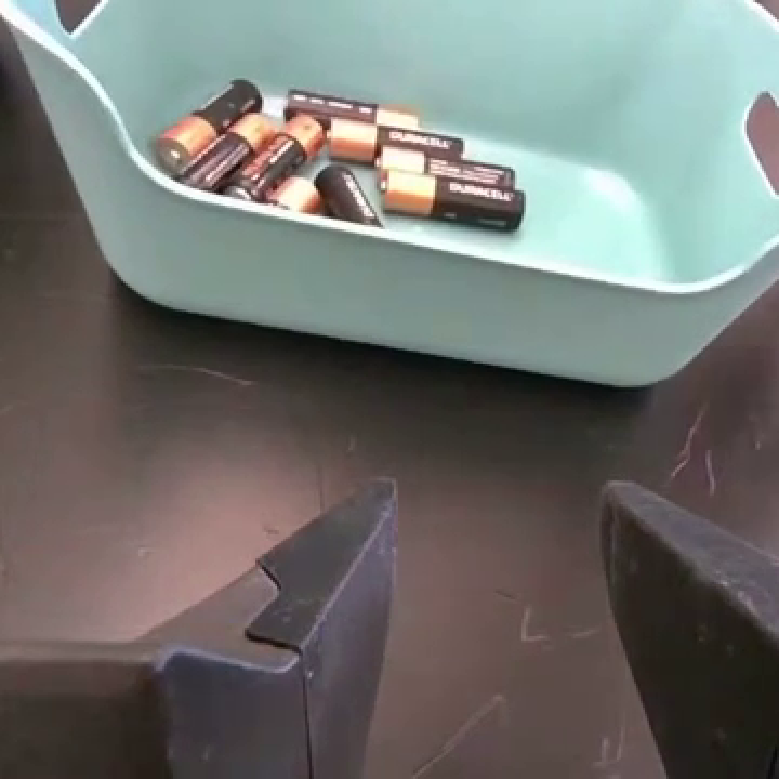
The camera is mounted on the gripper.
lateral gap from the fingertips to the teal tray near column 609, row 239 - 57 mm to the right
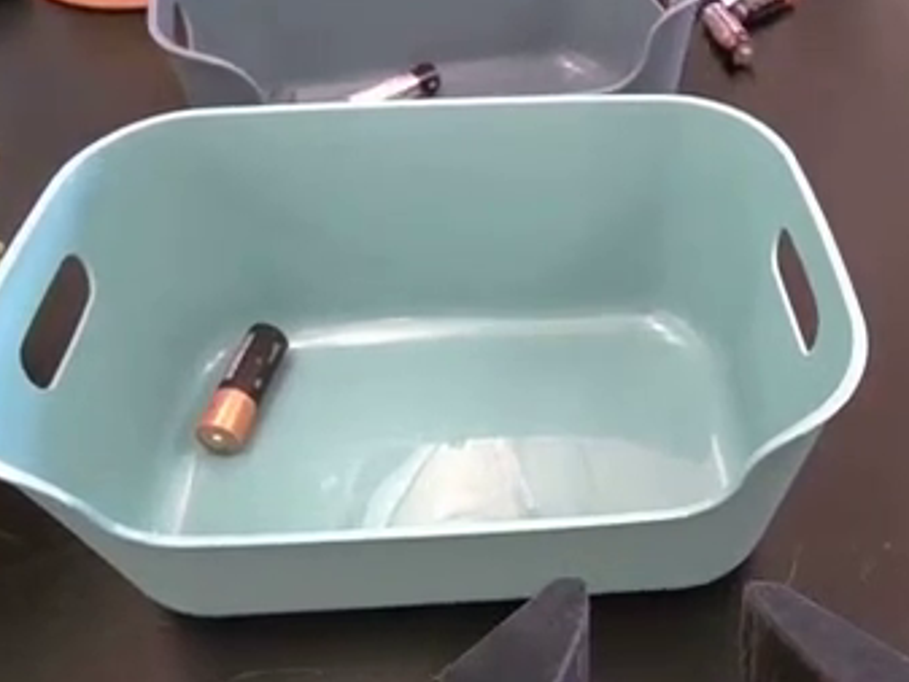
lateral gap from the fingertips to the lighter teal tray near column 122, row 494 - 140 mm to the left
